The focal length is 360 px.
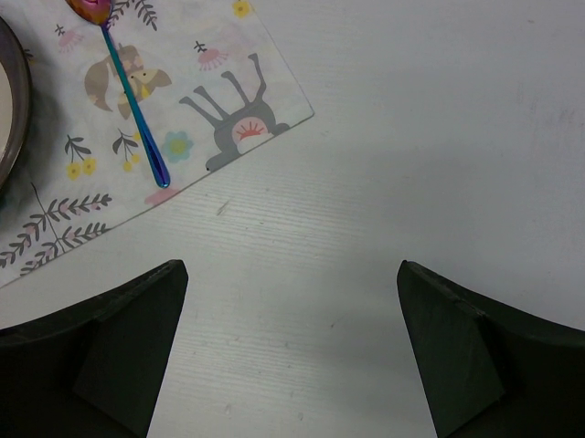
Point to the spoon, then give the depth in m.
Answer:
(132, 100), 0.291 m

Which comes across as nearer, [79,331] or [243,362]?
[79,331]

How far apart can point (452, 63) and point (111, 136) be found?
27.1 cm

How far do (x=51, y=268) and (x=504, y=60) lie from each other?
383 millimetres

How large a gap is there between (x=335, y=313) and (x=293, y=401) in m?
0.069

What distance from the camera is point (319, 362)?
0.837ft

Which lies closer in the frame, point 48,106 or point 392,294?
point 392,294

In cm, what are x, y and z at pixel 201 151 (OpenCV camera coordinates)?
(-6.8, -5.1, 28.0)

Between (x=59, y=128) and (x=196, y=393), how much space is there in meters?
0.241

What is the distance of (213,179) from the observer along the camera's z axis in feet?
0.912

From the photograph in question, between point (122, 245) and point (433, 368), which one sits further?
point (122, 245)

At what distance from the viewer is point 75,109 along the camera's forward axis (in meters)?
0.297

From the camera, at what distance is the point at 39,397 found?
6.5cm

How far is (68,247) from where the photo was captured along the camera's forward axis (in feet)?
0.941

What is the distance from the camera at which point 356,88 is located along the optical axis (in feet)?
0.890

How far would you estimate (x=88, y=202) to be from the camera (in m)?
0.288

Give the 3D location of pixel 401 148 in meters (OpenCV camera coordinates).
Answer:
(0.082, -0.051, 0.263)

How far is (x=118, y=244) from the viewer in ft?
0.926
